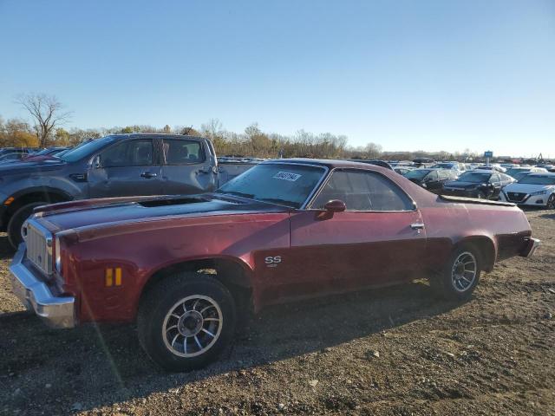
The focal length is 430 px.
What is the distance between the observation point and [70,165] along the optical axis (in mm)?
6516

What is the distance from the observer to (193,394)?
302cm

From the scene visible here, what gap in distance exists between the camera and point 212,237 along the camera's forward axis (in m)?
3.33

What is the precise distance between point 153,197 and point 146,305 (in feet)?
5.49

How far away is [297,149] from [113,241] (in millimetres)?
73518

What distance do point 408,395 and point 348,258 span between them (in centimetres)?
132

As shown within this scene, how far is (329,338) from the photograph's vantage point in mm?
4051

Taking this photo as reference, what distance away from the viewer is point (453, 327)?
446 centimetres

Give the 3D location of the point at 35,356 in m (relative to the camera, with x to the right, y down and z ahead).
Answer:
(-1.93, 1.19, 3.44)

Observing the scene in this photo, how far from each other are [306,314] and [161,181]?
3.81m

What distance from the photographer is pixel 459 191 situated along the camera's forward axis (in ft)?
61.1

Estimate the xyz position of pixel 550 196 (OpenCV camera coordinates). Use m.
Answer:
(10.68, -0.46, 16.84)

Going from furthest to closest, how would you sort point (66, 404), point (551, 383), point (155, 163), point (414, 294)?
point (155, 163), point (414, 294), point (551, 383), point (66, 404)

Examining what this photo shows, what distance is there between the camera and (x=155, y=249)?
10.2 feet

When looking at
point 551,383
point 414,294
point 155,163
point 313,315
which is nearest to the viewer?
point 551,383

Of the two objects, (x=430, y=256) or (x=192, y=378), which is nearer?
(x=192, y=378)

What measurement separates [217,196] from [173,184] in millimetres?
3034

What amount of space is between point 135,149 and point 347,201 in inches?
168

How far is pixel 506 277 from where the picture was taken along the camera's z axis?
637 cm

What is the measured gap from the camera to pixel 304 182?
429cm

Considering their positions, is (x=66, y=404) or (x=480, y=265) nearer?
(x=66, y=404)

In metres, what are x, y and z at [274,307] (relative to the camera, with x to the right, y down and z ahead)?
(-0.03, 1.11, 4.80)

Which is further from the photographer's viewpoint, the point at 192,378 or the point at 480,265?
the point at 480,265
